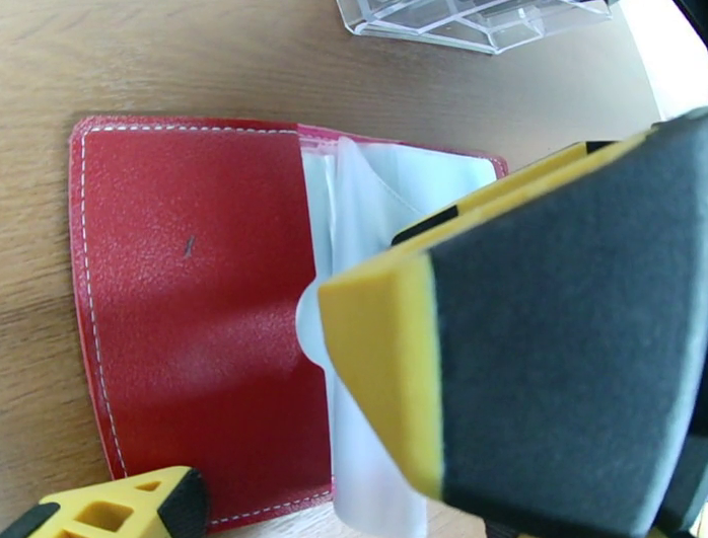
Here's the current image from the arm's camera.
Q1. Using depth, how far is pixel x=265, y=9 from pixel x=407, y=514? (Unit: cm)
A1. I get 15.4 cm.

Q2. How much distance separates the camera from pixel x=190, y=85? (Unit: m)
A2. The depth is 0.096 m.

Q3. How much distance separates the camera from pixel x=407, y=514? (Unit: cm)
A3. Pixel x=407, y=514 sits about 10.7 cm away.

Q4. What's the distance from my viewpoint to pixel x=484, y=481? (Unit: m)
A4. It's roughly 0.045 m from the lens.

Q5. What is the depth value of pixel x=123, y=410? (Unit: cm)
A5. Somewhere near 8.1 cm.

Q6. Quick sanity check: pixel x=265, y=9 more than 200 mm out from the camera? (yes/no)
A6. No.

